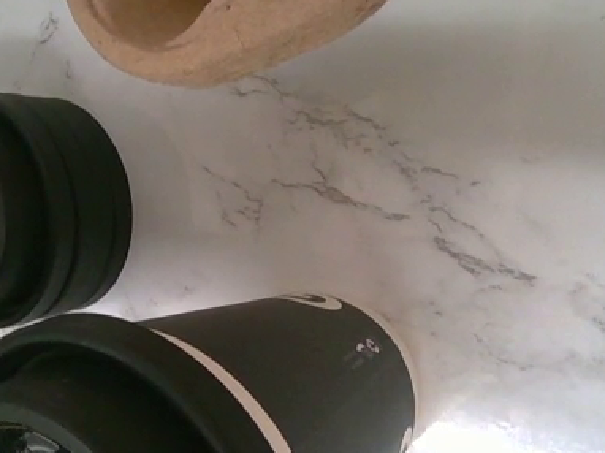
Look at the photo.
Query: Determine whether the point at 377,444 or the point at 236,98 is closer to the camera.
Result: the point at 377,444
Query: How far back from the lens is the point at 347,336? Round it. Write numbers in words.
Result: sixteen centimetres
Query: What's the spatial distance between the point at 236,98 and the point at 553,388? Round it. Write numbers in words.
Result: thirteen centimetres
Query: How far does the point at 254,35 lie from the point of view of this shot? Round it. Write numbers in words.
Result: fifteen centimetres
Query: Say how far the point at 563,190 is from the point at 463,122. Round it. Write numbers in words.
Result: three centimetres
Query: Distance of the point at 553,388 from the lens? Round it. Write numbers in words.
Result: eighteen centimetres
